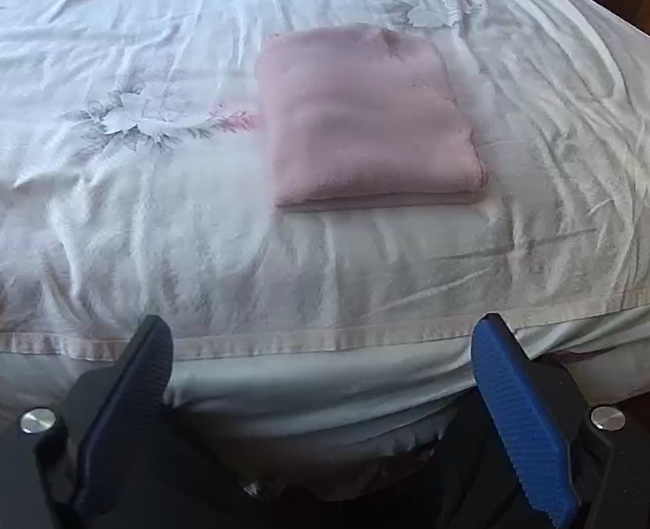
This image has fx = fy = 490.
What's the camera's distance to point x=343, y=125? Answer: about 47.7cm
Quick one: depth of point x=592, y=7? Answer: about 87.4cm
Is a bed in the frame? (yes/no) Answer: yes
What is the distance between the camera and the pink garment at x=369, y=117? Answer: about 49.1cm
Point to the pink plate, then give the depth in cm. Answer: pink plate not visible
